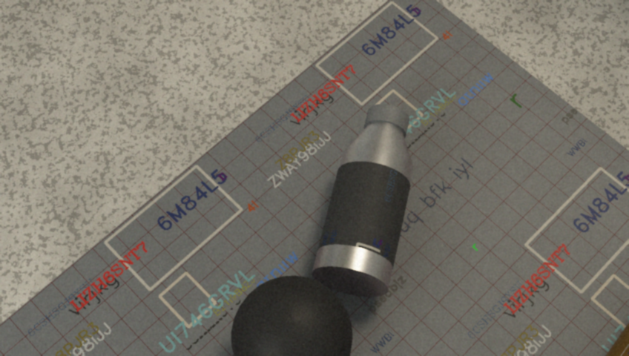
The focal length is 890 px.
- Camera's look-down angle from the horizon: 64°
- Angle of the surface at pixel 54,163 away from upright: 90°
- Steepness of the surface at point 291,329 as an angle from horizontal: 9°
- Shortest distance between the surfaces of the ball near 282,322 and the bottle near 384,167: 1.0 cm
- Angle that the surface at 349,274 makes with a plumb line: 0°
